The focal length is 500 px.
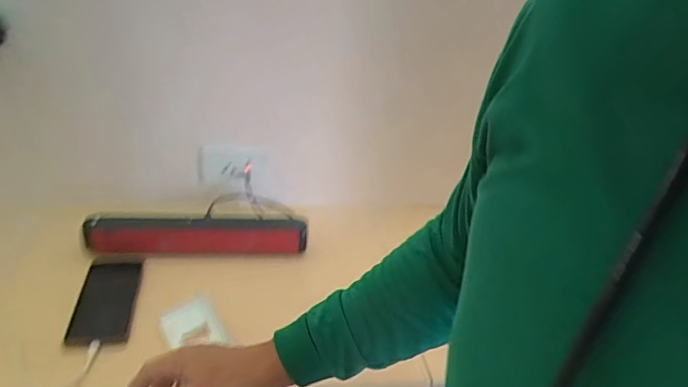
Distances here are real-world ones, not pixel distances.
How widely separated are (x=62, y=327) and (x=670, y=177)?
2.262ft

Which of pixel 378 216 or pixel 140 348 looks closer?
pixel 140 348

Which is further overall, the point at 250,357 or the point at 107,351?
the point at 107,351

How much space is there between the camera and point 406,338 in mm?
459

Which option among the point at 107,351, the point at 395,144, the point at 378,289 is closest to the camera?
the point at 378,289

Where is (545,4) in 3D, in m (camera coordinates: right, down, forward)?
(0.095, -0.089, 0.235)

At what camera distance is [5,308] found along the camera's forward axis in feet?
2.15

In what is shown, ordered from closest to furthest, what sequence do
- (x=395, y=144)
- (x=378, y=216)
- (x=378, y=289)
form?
(x=378, y=289) → (x=395, y=144) → (x=378, y=216)

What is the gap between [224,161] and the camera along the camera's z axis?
84.6cm

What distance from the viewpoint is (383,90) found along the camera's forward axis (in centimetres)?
70.5

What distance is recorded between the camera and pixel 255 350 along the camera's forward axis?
1.562 ft

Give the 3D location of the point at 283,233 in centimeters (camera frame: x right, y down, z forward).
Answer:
(-9.6, 6.3, 78.9)

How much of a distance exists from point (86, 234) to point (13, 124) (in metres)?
0.20

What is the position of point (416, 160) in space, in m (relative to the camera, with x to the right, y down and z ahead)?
(0.127, -0.057, 0.870)

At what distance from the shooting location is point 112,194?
0.87 metres

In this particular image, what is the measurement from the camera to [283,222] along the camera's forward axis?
0.79 metres

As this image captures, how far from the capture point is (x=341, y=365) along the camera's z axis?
1.528 feet

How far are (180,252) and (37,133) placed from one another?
0.28 meters

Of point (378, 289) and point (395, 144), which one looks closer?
point (378, 289)

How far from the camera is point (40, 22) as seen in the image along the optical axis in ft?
2.06

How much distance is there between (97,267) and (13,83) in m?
0.28

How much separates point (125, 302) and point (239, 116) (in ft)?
1.04

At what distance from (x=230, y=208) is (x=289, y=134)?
0.17 meters
